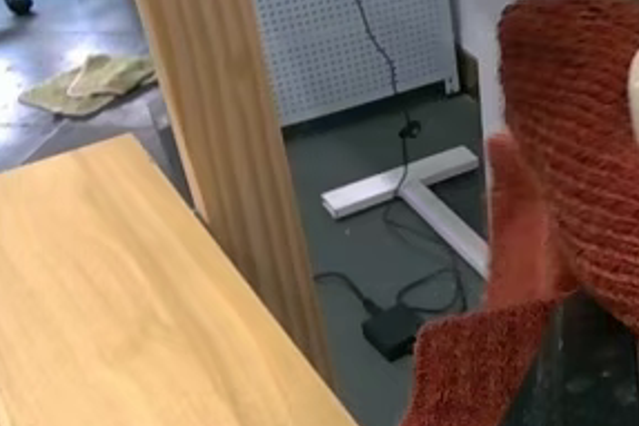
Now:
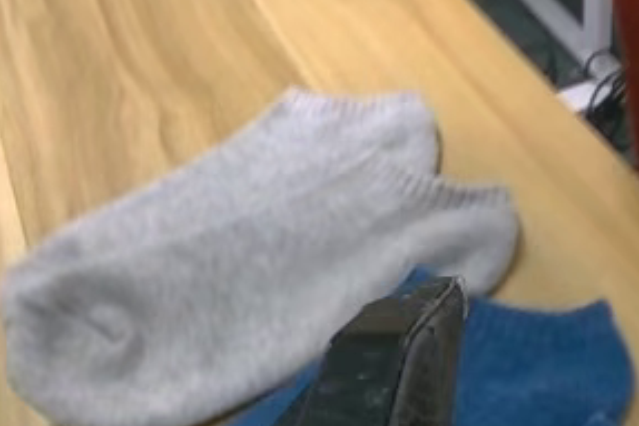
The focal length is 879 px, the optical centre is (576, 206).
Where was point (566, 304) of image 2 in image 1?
out of view
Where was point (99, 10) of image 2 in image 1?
out of view
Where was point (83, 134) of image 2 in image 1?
out of view
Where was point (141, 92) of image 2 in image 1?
out of view
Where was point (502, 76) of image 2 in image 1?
out of view
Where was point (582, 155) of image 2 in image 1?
out of view
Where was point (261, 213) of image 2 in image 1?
out of view
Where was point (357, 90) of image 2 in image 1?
out of view
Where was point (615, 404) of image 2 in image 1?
out of view
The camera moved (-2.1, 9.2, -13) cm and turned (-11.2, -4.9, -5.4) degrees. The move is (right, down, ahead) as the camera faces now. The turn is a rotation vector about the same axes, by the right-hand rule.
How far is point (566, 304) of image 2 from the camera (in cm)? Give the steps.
Match in image 1: out of view, so can't triangulate
Depth by eye ≈ 33.6 cm
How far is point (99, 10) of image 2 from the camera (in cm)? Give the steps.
Match in image 1: out of view, so can't triangulate
Depth by eye ≈ 48.0 cm
